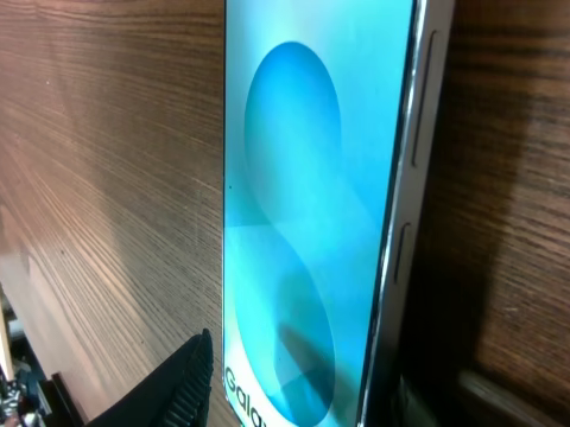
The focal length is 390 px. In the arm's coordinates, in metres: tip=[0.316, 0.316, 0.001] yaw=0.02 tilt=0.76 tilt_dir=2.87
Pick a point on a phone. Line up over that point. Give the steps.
Phone: at (335, 63)
Going straight down, the gripper lands at: (295, 353)
Offset right in the image: about 0.011 m
Offset up in the image: about 0.067 m
Image right, in the arm's axes = (cos(yaw), sin(yaw)) = (cos(0.02), sin(0.02)) = (1.000, 0.020)
Image up, in the arm's axes = (-sin(yaw), cos(yaw)) = (-0.020, 1.000)
Move = offset right * image right + offset up * image up = 0.011 * (1.000, 0.020) + 0.067 * (-0.020, 1.000) = (0.010, 0.067) m
Goal = tip + move = (0.316, 0.316) + (0.010, 0.067) = (0.326, 0.383) m
Length of the move = sqrt(0.010^2 + 0.067^2) = 0.068 m
Lined up already (within 0.02 m)? 0.068 >= 0.02, so no
